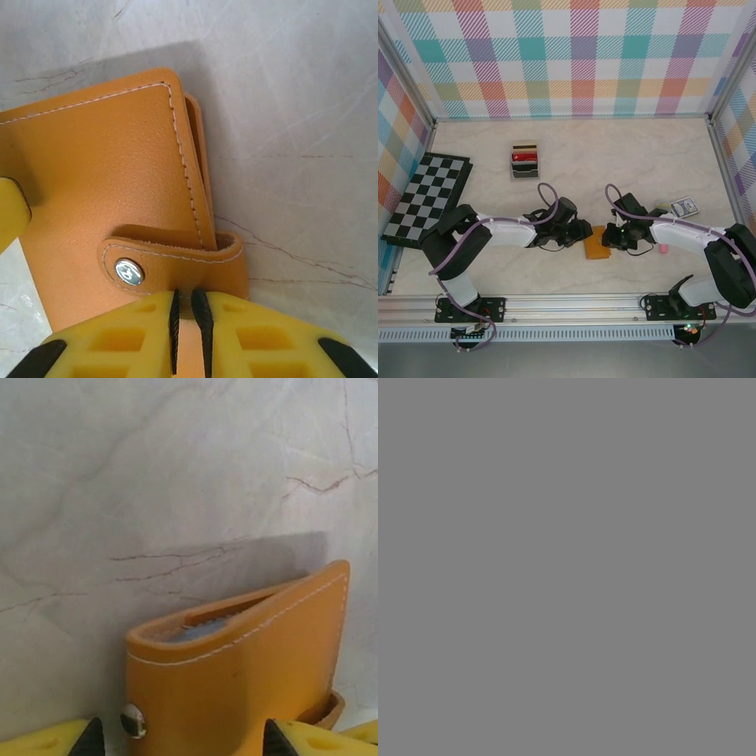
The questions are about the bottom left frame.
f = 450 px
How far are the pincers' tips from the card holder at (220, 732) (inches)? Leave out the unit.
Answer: 0.3
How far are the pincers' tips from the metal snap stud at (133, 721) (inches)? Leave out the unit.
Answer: 0.6
